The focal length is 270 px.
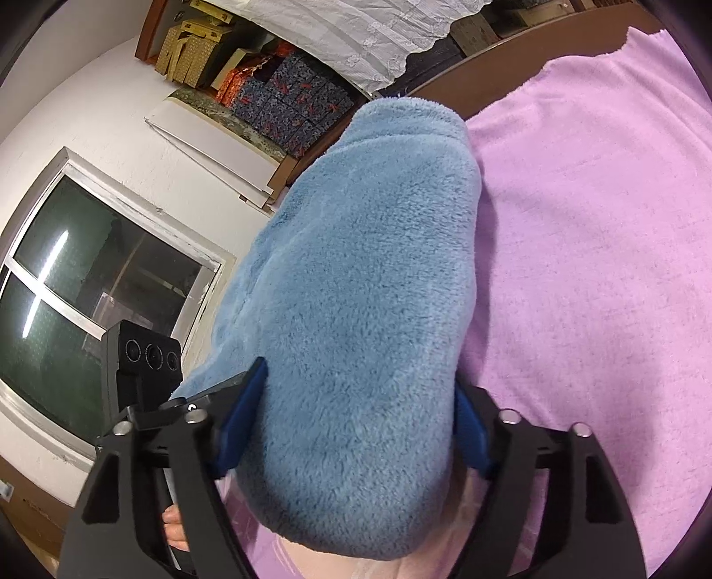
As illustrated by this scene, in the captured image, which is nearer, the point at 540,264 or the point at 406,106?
the point at 540,264

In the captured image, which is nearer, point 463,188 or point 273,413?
point 273,413

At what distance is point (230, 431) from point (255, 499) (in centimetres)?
3.7

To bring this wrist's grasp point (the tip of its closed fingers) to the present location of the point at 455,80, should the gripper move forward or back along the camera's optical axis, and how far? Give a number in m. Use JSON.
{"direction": "forward", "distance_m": 0.159}

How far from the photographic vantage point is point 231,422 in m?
0.075

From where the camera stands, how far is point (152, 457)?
5.5 centimetres

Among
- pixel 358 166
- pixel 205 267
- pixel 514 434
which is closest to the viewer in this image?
pixel 514 434

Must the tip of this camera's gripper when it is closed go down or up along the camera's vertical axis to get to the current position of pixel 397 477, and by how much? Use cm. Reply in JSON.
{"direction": "down", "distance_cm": 2.3}

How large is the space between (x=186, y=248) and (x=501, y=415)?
4.412 feet

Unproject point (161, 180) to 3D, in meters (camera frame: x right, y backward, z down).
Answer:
(-0.883, -0.957, -0.515)

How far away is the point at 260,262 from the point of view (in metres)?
0.186

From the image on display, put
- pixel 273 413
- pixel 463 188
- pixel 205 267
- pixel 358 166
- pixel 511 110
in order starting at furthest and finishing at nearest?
pixel 205 267
pixel 511 110
pixel 358 166
pixel 463 188
pixel 273 413

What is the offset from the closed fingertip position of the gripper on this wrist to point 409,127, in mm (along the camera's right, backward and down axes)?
(33, -11, -135)

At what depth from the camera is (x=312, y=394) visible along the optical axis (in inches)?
3.59

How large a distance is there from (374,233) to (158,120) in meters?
1.489

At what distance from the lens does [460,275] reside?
101 mm

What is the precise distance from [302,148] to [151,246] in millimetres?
921

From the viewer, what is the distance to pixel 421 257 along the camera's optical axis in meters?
0.103

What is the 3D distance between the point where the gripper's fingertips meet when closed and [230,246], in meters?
1.211

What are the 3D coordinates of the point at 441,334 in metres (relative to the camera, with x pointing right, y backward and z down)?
(0.031, -0.091, 0.015)

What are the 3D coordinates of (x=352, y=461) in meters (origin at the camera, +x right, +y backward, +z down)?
(0.000, -0.075, 0.054)

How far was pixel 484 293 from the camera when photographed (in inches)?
5.18

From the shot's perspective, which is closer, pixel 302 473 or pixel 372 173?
pixel 302 473

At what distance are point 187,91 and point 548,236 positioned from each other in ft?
5.592

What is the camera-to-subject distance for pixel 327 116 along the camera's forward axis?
1.112 meters

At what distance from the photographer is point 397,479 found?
0.234ft

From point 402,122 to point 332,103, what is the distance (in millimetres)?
1185
